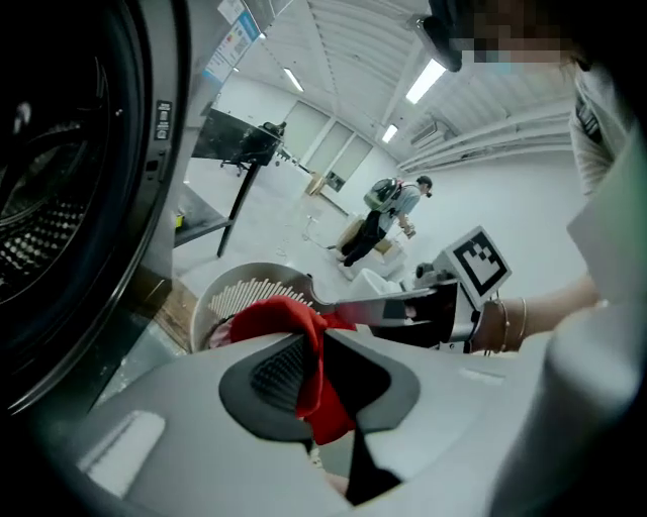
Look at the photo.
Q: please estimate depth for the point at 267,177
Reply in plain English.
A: Looks like 274cm.
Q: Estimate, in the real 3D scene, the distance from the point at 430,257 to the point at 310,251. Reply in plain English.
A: Straight line: 151cm.
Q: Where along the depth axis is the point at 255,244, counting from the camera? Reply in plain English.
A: Somewhere near 136cm.
